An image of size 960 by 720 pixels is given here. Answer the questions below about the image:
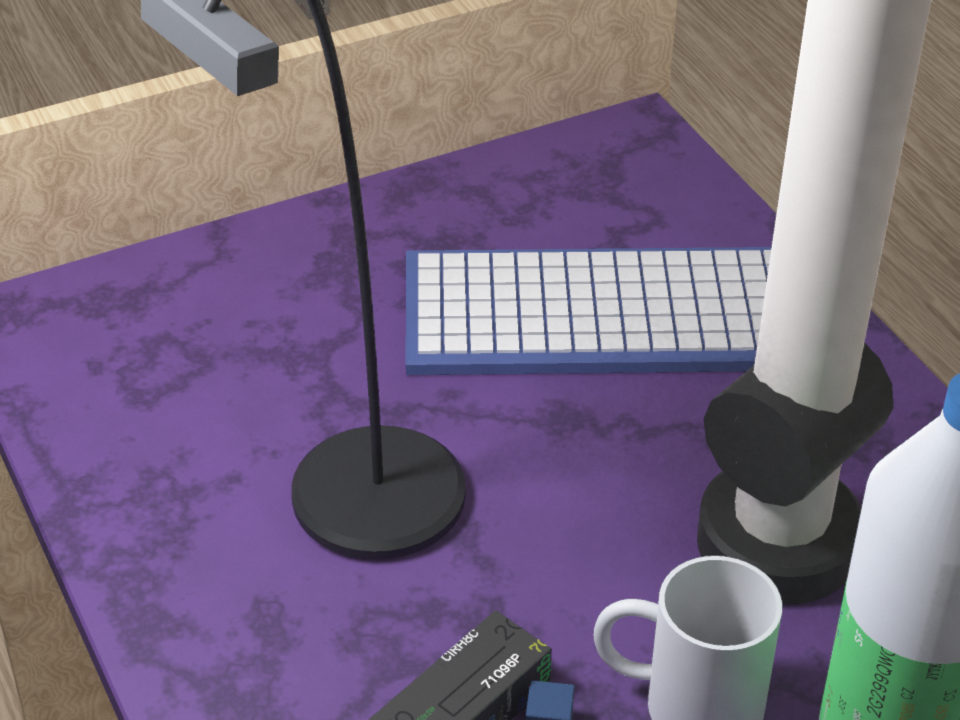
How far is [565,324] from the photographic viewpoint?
1.429m

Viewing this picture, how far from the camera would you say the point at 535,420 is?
137.8 cm

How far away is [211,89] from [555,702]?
0.566 m

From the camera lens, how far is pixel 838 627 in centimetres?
107.9

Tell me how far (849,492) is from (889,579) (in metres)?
0.284

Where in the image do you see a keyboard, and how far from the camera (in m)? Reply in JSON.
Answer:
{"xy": [584, 310], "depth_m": 1.441}

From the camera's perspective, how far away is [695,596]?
117.2 cm

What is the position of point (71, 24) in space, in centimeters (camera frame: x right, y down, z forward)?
(-65.0, -53.4, 308.6)

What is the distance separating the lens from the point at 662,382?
1.409m

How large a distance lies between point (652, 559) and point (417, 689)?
8.16 inches

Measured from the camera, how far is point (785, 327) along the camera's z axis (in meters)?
1.129

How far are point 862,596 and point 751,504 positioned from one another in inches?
8.36

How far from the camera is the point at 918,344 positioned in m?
2.539

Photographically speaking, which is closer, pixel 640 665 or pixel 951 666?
pixel 951 666

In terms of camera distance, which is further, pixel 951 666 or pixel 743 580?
pixel 743 580

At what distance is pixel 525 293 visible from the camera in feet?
4.772

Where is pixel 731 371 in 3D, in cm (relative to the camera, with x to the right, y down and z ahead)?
(18.4, 0.8, 141.8)

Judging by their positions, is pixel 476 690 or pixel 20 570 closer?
pixel 476 690
